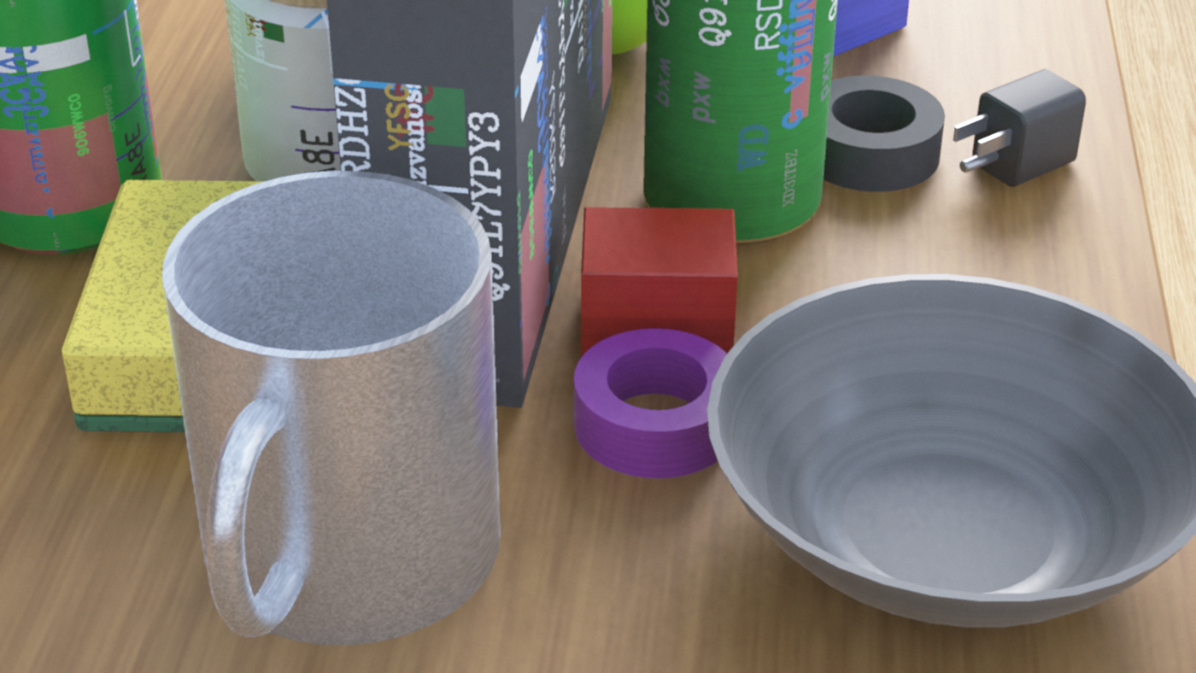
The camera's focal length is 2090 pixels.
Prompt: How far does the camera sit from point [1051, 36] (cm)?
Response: ~87.9cm.

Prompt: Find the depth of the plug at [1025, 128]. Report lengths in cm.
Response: ~76.7cm.

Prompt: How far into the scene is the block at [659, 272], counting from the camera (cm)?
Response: ~67.8cm.

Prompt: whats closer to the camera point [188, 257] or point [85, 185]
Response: Point [188, 257].

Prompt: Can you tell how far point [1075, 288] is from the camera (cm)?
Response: ~73.4cm.

